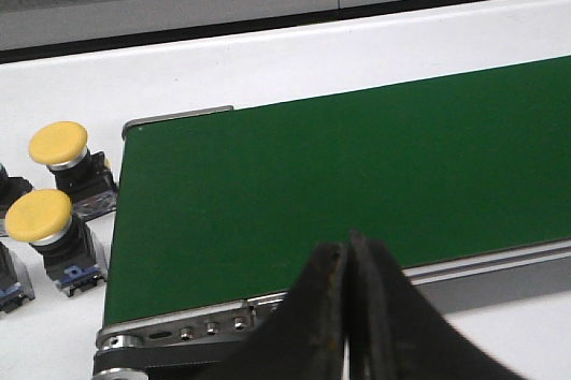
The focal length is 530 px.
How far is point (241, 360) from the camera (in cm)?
7.0
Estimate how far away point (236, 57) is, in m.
0.531
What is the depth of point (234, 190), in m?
0.337
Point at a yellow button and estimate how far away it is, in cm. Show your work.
Position in the image: (58, 142)
Endpoints: (30, 143), (86, 143)
Apparent size = 86 - 30 = 56 px
Real size ≈ 3.7 cm
Depth = focal length * real size / apparent size = 530 * 3.7 / 56 = 35.0 cm
